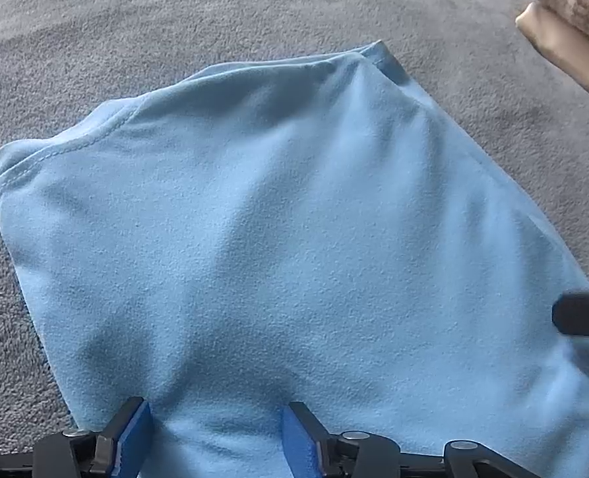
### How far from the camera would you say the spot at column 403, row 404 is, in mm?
179

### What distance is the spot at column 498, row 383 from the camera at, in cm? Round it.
19

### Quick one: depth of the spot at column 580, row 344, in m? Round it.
0.21

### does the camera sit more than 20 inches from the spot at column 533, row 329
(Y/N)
N.

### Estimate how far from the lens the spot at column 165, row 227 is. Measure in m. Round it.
0.19

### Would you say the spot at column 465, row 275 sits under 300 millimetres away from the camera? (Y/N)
Y.

